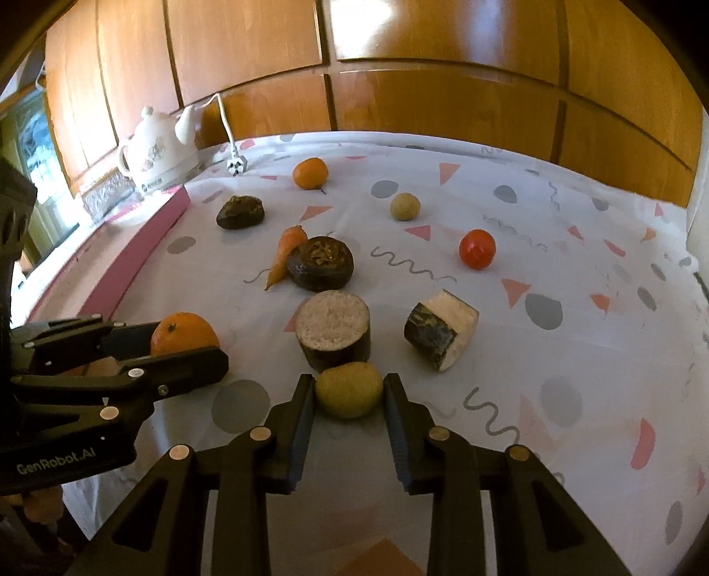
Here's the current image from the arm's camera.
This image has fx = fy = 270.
the small beige ball @ (404, 206) observed depth: 218 millimeters
Euclidean distance the small beige ball @ (404, 206) to the carrot @ (284, 256): 112 millimeters
closer: the small yellowish fruit @ (349, 389) or the white kettle @ (155, 153): the small yellowish fruit
camera distance difference the smaller orange @ (310, 173) vs the red tomato @ (477, 248): 106 millimeters
the smaller orange @ (310, 173) / the small yellowish fruit @ (349, 389) distance: 249 millimeters
